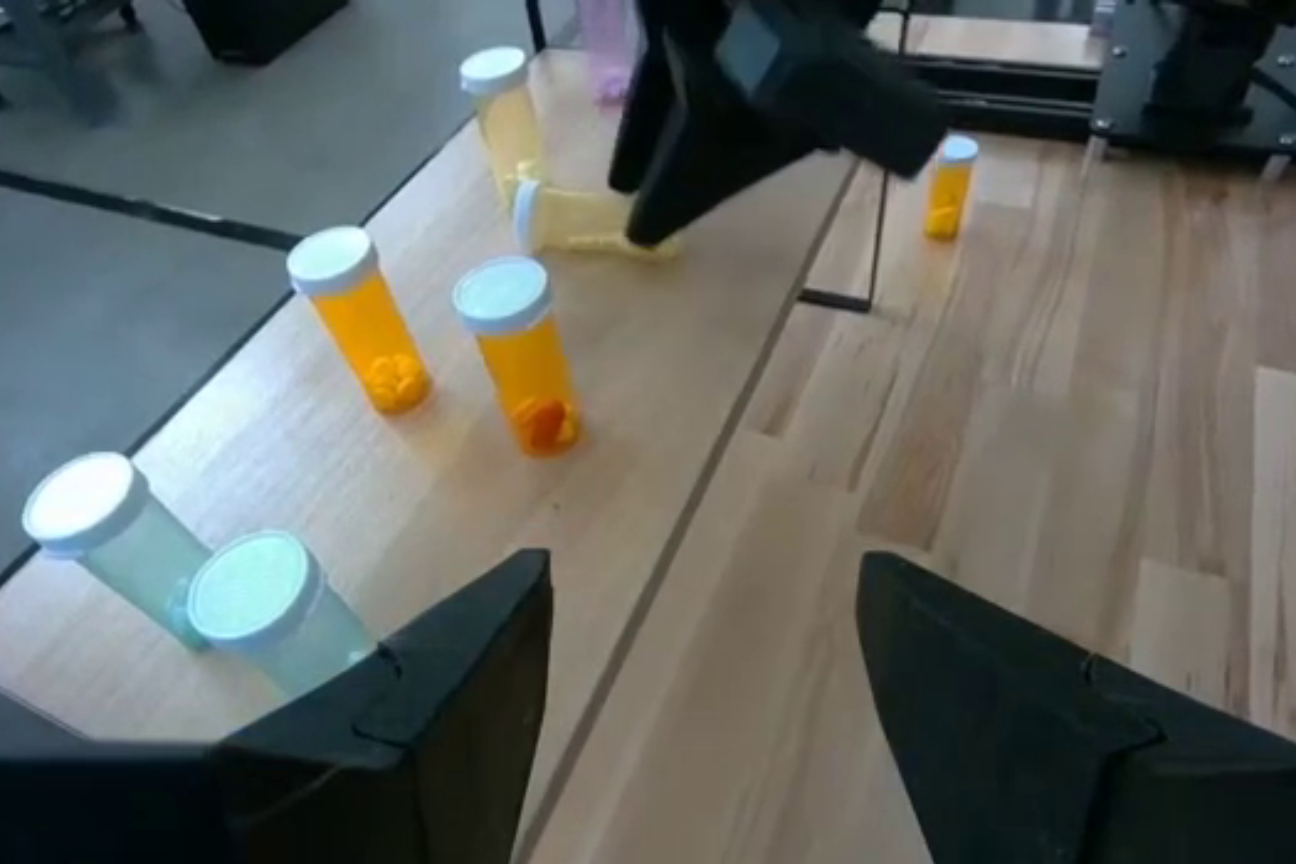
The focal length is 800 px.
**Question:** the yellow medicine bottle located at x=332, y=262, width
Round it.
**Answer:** 0.02 meters

